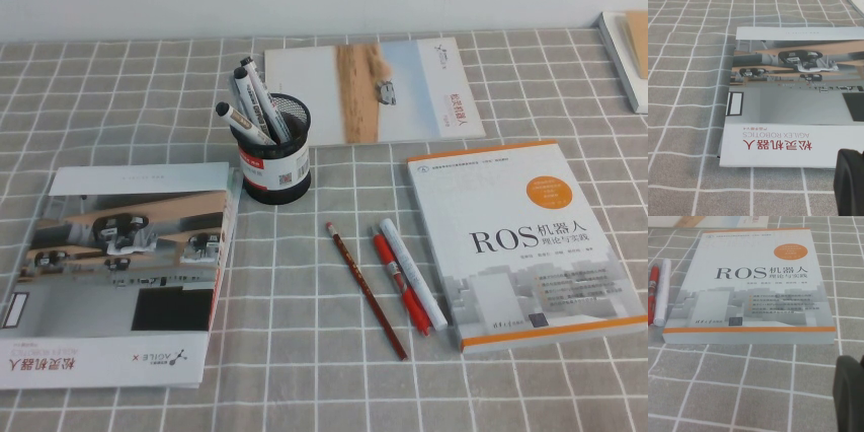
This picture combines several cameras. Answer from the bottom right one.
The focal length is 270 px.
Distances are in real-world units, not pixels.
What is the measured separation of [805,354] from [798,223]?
0.339 meters

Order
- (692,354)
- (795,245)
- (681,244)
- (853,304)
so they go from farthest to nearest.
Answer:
(681,244) → (795,245) → (853,304) → (692,354)

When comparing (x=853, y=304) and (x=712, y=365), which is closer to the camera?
(x=712, y=365)

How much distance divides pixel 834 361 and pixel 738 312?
0.118 m

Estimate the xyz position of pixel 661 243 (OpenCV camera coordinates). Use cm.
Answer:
(-17.2, -14.7, 49.9)

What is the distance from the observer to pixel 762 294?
0.340 meters

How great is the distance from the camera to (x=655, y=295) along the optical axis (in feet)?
1.193

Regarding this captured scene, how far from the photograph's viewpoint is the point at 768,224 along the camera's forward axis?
0.537m

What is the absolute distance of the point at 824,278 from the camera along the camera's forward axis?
0.393 meters

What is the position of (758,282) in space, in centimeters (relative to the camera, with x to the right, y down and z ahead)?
(0.4, -5.5, 36.0)

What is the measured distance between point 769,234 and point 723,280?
0.149 metres

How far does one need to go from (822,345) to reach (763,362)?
6.7cm

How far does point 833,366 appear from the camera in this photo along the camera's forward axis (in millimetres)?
272

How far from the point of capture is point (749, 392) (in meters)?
0.254

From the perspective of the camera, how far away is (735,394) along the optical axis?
25.3 centimetres

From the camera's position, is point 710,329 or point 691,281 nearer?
point 710,329

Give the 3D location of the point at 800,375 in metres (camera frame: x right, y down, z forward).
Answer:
(0.044, 0.050, 0.267)

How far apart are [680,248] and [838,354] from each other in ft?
1.112

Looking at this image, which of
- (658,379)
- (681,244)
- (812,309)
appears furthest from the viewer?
(681,244)

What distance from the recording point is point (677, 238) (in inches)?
20.24

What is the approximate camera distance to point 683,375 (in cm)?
27.2

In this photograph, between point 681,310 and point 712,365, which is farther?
point 681,310
